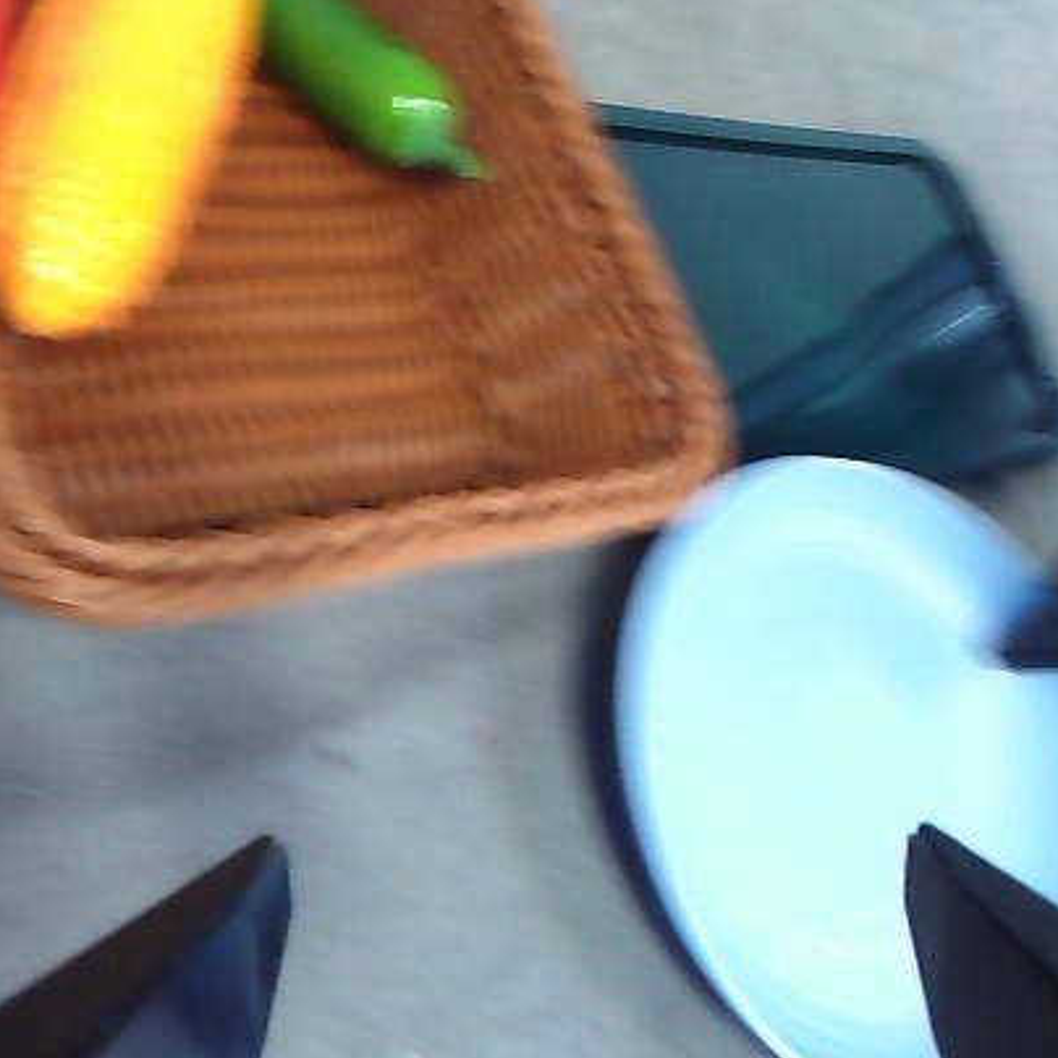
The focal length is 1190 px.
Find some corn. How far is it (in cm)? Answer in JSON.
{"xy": [113, 119], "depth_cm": 27.2}
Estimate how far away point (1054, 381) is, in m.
0.541
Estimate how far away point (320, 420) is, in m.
0.326
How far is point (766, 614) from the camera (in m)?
0.399
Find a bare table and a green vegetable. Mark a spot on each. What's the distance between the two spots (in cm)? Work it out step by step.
Bare table: at (349, 815), depth ~ 30.0 cm
Green vegetable: at (360, 66), depth ~ 34.1 cm
Gap in the image plane ~ 20.6 cm
Depth gap = 34.1 - 30.0 = 4.1 cm
Distance = sqrt(gap in the image plane**2 + depth gap**2) = sqrt(20.6**2 + 4.1**2) = 21.0 cm
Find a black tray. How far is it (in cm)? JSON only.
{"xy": [831, 302], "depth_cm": 48.2}
